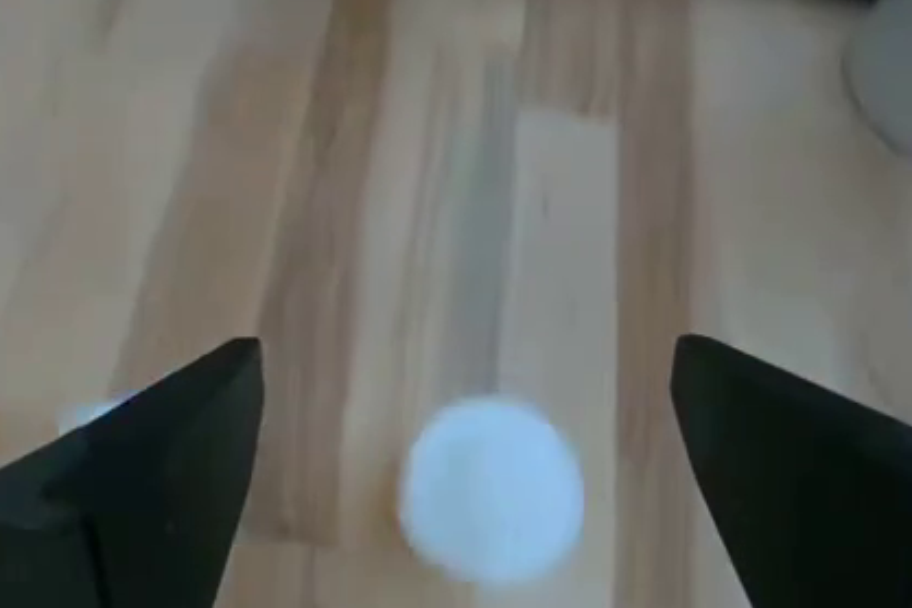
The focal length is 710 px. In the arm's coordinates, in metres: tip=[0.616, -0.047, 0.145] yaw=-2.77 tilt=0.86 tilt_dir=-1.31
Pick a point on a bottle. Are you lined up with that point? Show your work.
Bottle: at (488, 484)
Going straight down, the gripper lands at: (356, 503)
Error right in the picture ~ 0.026 m
Error up in the picture ~ -0.005 m (measured parallel to the ground, though from here the point appears above the landing spot)
Picture right, in the arm's axes = (cos(yaw), sin(yaw)) = (cos(-2.77), sin(-2.77)) = (-0.932, -0.363)
Picture up, in the arm's axes = (-sin(yaw), cos(yaw)) = (0.363, -0.932)
Move = error right * picture right + error up * picture up = 0.026 * (-0.932, -0.363) + (-0.005) * (0.363, -0.932) = (-0.026, -0.005) m
Goal = tip + move = (0.616, -0.047) + (-0.026, -0.005) = (0.590, -0.052) m
Distance to move = sqrt((-0.026)**2 + (-0.005)**2) = 0.026 m
Lined up (within 0.02 m)? 0.026 >= 0.02, so no
